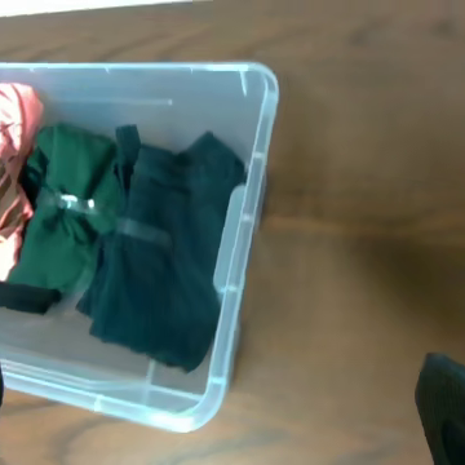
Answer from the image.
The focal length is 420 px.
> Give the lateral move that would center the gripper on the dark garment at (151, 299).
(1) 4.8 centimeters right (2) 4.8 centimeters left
2
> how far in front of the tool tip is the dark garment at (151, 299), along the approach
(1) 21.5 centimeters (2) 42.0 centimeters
1
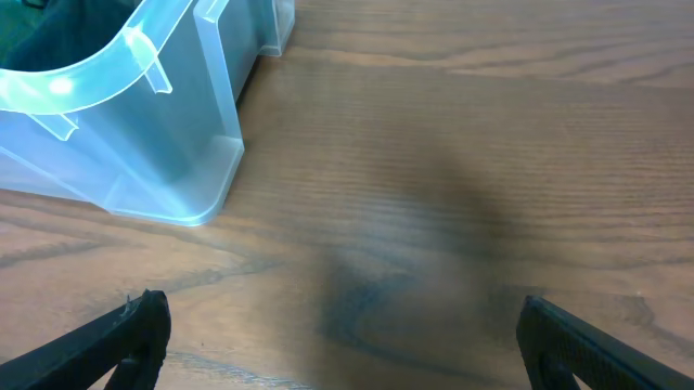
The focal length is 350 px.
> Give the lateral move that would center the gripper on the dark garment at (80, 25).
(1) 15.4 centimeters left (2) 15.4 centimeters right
1
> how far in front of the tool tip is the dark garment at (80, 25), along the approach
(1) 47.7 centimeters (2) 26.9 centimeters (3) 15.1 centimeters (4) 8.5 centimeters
3
